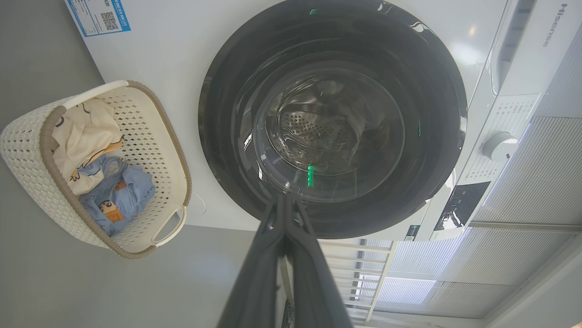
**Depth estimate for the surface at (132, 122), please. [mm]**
444 mm

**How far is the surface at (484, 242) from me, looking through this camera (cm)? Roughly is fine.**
160 cm

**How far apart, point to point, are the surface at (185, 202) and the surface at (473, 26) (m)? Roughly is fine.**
0.61 m

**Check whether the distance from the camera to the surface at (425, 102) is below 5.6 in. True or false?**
false

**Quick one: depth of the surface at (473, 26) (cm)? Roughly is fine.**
30 cm

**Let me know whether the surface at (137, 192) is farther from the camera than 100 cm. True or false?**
false

